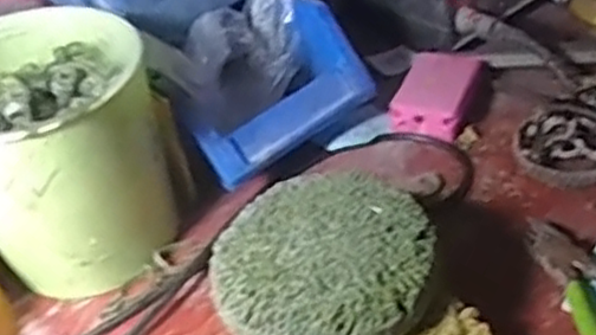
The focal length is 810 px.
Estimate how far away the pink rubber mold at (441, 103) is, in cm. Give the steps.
Endpoints: (449, 53), (422, 135)
True size ≈ 5.9 cm
Size in the image = √((449 − 422)² + (135 − 53)²) = 86 px
Distance from the camera = focal length × true size ÷ size in the image = 810 × 5.9 ÷ 86 = 55.6 cm
